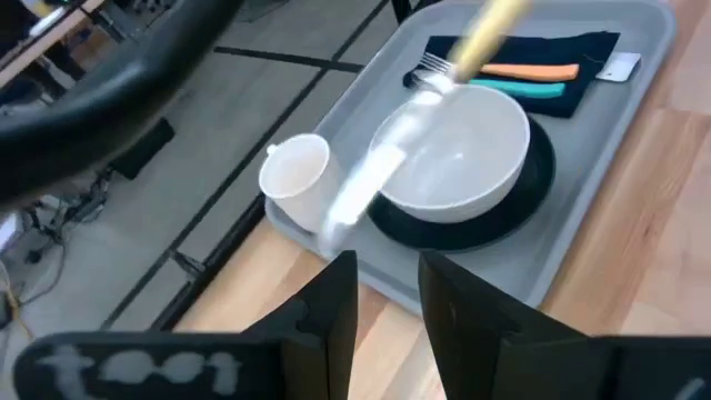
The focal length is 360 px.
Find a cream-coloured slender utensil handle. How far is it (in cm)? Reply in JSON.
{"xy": [470, 56], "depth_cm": 17.8}
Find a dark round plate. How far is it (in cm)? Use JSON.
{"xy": [423, 235], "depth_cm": 36.7}
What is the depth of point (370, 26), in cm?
225.1
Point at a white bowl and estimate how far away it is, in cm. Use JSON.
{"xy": [456, 177], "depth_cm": 39.2}
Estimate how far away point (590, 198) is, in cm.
32.3
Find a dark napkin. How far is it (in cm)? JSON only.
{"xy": [586, 49], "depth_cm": 42.7}
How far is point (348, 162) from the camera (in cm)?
48.7
